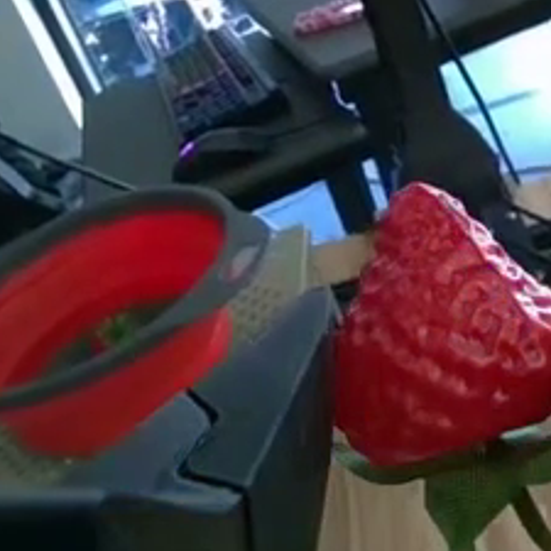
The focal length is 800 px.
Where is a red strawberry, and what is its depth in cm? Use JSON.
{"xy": [459, 336], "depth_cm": 9.1}
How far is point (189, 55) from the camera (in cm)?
134.0
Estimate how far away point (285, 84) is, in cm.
111.0
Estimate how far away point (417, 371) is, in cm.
9.0
